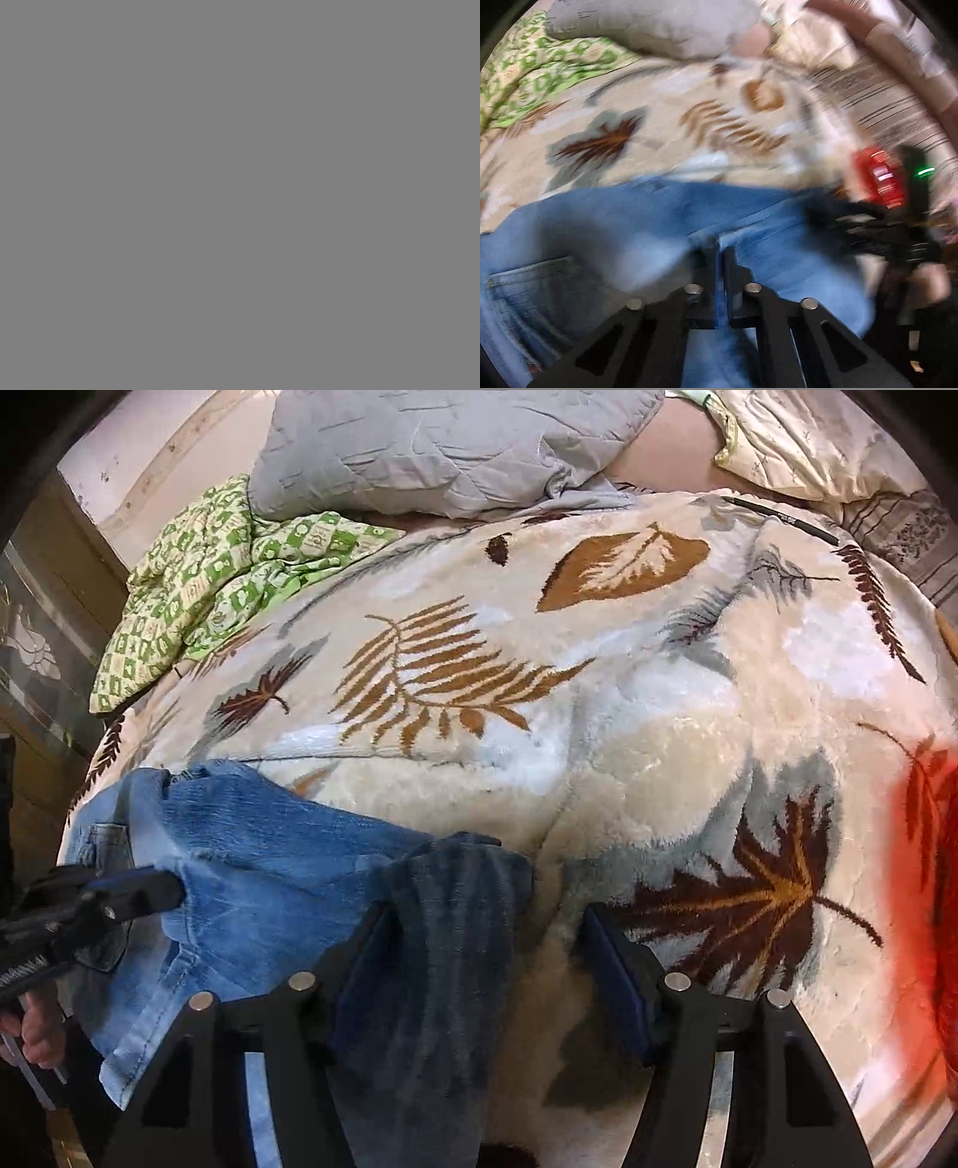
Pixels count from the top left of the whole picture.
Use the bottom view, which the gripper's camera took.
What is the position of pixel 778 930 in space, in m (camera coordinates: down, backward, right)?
(0.041, -0.091, 0.101)

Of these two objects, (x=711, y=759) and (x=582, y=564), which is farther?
(x=582, y=564)

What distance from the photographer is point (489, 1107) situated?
0.291 ft

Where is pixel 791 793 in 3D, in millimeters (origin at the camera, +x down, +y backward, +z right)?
(-8, -112, 126)

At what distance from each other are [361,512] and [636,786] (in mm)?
483

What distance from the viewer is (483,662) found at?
19.3 cm

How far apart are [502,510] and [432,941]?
398 mm

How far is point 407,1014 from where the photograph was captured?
9.2 centimetres

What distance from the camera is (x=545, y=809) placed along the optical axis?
0.450ft

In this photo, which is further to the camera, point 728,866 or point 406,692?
point 406,692

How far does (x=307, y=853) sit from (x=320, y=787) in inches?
2.17

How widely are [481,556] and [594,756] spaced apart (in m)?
0.245

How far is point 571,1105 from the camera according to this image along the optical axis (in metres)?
0.083

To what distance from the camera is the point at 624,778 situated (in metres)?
0.106

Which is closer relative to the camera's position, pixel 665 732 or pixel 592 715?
pixel 665 732

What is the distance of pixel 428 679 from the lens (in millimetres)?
198

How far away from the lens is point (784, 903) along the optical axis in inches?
3.73
